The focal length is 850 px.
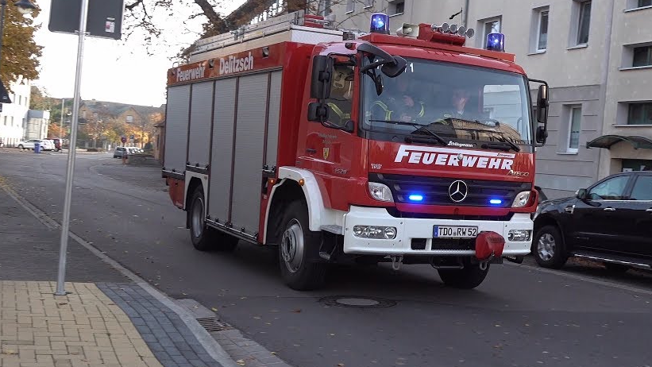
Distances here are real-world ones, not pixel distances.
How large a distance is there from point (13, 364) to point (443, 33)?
20.7 ft

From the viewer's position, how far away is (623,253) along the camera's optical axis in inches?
525

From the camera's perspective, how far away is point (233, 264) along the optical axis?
1248cm

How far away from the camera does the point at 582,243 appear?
14.2 meters

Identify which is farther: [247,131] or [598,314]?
[247,131]

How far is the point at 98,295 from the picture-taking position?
8536mm

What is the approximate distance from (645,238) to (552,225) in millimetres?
2260

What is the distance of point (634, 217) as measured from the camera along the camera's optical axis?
1313 cm

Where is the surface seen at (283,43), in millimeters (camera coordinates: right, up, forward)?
(-521, 1750, 10687)

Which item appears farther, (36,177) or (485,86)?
(36,177)

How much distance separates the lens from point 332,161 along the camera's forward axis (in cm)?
947

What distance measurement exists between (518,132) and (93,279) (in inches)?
202

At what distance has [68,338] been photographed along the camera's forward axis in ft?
21.7

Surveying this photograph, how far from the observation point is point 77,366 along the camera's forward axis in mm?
5847

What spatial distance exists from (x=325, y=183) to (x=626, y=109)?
16.7 meters

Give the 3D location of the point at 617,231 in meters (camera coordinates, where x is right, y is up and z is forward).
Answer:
(4.70, -0.78, 13.45)

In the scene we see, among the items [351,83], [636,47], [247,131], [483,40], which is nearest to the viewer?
[351,83]

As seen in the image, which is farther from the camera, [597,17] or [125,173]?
[125,173]

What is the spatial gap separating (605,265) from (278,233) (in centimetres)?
775

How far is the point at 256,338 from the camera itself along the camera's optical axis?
759 centimetres

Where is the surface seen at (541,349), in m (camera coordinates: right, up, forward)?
(1.92, -1.48, 7.51)

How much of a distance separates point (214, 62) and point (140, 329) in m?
6.92

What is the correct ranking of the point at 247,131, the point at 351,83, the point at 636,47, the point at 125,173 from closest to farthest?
the point at 351,83 < the point at 247,131 < the point at 636,47 < the point at 125,173
